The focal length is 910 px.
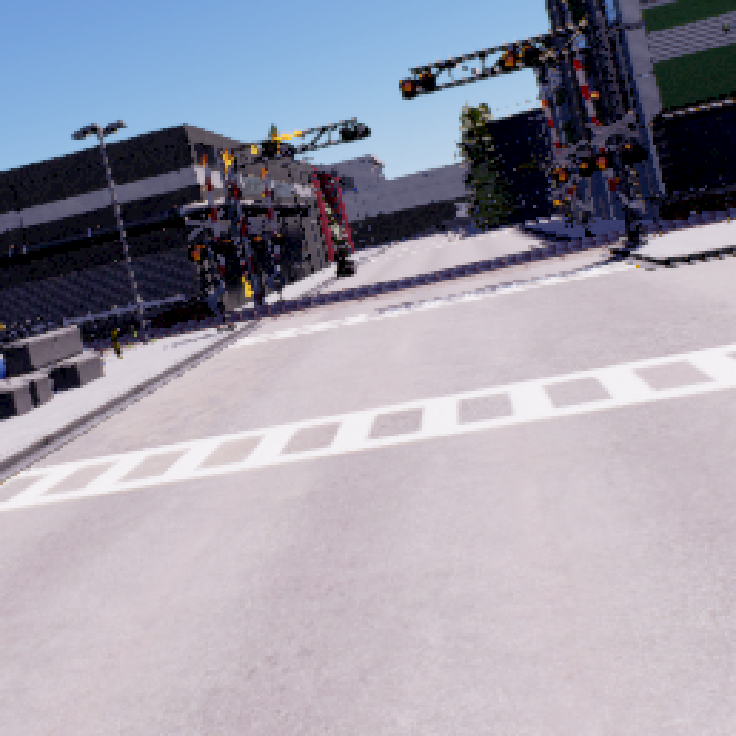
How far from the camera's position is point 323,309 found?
40.7m

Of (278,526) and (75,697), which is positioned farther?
(278,526)

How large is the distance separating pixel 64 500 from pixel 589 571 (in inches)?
360

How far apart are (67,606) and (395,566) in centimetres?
348

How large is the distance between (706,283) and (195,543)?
1723 cm

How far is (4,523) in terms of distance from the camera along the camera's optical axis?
1361 centimetres

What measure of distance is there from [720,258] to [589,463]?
65.0ft

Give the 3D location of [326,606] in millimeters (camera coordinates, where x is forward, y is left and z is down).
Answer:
(8333, 426, 2050)

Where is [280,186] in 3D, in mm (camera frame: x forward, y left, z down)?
(76800, 7769, -15724)

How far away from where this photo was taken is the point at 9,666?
8259 mm

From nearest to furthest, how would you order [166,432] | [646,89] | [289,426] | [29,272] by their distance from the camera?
[289,426]
[166,432]
[646,89]
[29,272]

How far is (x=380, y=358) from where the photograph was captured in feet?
74.9

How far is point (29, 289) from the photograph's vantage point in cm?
4664

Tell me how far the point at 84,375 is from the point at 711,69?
115ft

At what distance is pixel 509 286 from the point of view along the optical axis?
34194 mm

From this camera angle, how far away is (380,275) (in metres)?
61.5

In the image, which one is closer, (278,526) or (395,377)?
(278,526)

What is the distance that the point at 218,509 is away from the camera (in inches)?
476

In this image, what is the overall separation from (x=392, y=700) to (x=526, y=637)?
1168 mm

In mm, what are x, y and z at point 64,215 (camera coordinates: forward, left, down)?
(50618, 17817, -8923)

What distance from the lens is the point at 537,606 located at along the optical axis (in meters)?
7.60

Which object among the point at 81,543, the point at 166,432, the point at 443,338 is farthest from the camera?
the point at 443,338
